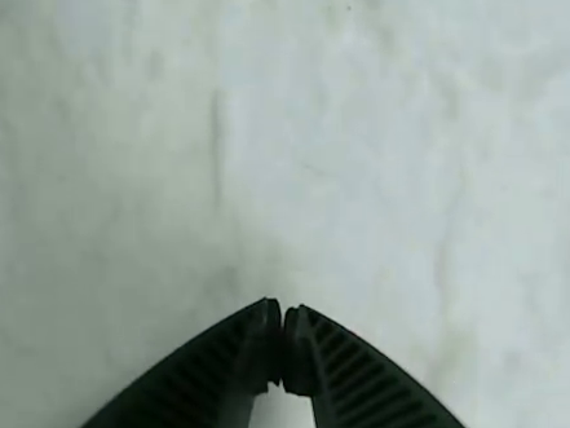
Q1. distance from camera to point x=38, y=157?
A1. 5.6 inches

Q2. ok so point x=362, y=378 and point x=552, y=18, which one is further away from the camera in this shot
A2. point x=552, y=18

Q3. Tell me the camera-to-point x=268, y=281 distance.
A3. 5.4 inches

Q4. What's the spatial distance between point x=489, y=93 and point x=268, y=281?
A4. 2.7 inches

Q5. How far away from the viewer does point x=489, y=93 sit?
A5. 5.5 inches

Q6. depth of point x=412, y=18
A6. 5.6 inches

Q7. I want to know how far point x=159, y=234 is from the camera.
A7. 5.4 inches

